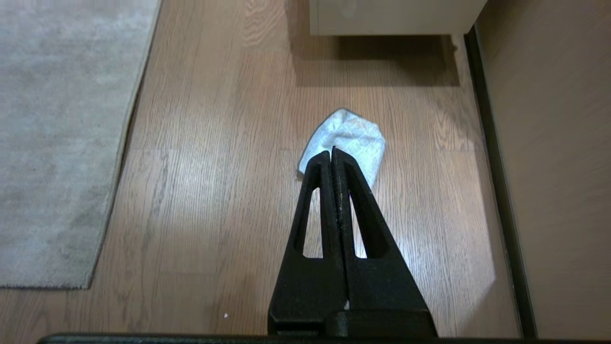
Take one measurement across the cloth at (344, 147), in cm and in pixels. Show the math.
Real size ≈ 17.4 cm
Edges: (311, 137), (381, 159)
Apparent size = √((381 − 311)² + (159 − 137)²) = 73 px
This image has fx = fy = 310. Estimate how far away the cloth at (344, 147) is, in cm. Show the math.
Depth = focal length × real size / apparent size = 310 × 17.4 / 73 = 73.9 cm
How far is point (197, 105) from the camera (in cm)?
81.3
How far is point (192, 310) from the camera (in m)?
0.643
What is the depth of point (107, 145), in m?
0.770
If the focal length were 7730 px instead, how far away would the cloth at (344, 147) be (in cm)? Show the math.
Depth = focal length × real size / apparent size = 7730 × 17.4 / 73 = 1842.5 cm
